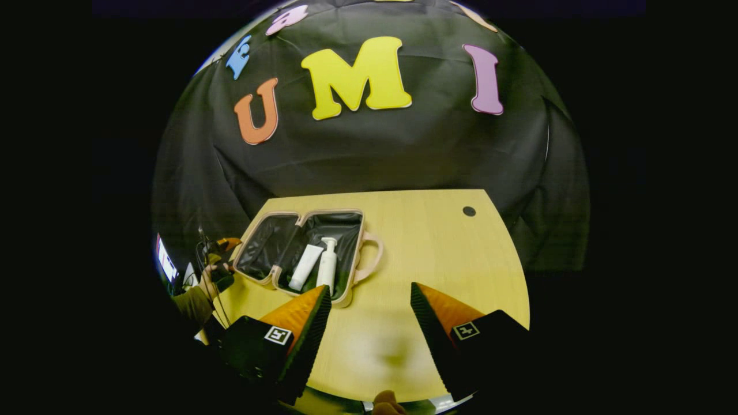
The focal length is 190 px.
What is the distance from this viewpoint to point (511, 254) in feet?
1.455

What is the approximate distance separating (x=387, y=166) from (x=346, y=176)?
0.573 feet

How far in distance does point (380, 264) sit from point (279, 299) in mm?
321

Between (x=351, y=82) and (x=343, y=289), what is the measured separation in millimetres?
721

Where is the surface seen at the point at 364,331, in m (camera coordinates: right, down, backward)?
(-0.003, 0.289, -0.390)

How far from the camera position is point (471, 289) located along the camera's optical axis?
408 millimetres

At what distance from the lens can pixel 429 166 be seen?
0.677 m

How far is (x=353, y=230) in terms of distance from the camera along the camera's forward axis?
0.600 m

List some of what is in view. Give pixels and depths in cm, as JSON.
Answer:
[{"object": "pale wooden table", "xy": [439, 253], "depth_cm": 51.5}]

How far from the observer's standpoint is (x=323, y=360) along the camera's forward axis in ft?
1.111

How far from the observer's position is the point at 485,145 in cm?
56.7

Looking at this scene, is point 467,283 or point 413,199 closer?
point 467,283

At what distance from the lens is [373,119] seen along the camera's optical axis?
56.1cm

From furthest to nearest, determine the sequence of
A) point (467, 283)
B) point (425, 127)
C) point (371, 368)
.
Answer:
point (425, 127), point (467, 283), point (371, 368)

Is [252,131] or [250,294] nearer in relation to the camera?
[250,294]

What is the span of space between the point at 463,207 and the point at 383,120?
0.456 metres

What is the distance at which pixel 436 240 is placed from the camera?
0.551 metres

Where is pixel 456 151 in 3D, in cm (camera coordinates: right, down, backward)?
(34.3, -31.4, -60.9)
